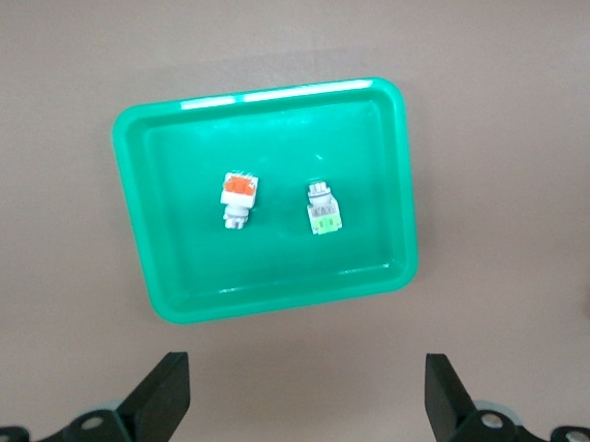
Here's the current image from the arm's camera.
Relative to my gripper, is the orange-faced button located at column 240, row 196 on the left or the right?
left

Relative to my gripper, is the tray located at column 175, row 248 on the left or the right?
left

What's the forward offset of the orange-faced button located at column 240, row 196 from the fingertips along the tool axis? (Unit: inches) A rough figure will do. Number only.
12

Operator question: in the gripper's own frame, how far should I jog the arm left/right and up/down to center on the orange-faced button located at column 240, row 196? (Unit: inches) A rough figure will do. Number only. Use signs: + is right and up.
[-4, 2]

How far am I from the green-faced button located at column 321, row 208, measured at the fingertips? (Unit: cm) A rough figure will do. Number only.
32

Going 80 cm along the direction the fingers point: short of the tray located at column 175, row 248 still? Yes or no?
no

